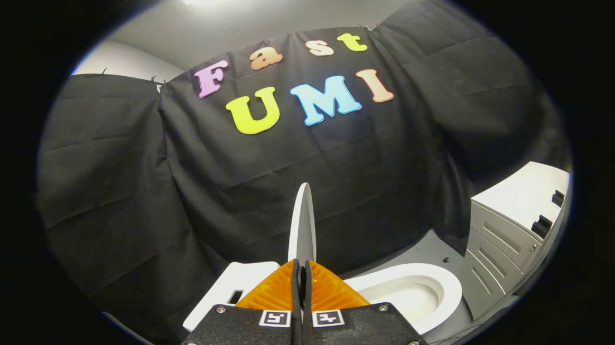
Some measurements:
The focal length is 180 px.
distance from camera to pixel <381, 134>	101.6 centimeters
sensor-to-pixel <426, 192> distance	104.9 centimeters
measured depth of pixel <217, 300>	30.9 centimeters
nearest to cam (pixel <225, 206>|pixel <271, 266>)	pixel <271, 266>
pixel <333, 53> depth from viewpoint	101.4 centimeters
